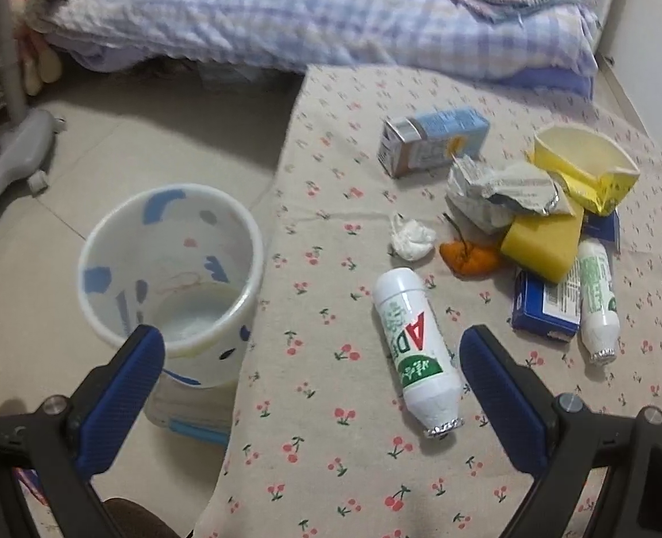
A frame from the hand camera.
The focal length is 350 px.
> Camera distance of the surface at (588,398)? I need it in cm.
About 21.9 cm from the camera.
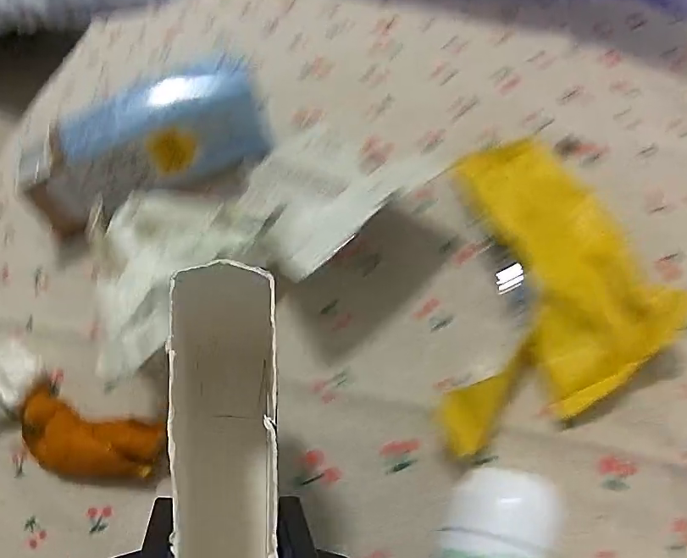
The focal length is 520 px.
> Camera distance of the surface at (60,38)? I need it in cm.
About 102.5 cm from the camera.
